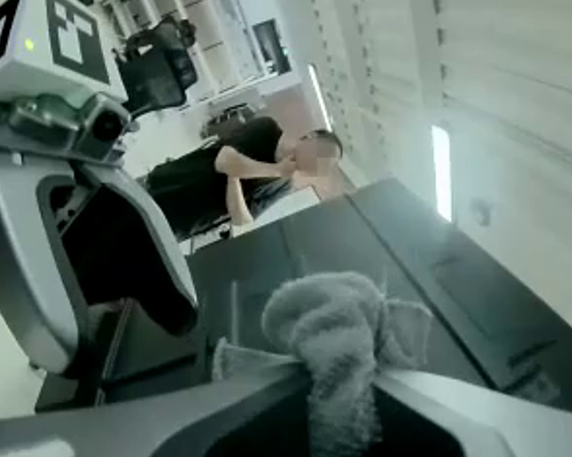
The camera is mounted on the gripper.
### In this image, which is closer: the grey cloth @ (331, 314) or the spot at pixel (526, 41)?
The grey cloth @ (331, 314)

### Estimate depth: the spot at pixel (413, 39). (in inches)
70 in

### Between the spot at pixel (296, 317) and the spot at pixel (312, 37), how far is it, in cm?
533 cm

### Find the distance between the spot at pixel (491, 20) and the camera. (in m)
1.22 m

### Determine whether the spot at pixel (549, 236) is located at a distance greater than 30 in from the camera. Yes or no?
Yes

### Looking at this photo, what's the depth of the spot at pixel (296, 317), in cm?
11 cm

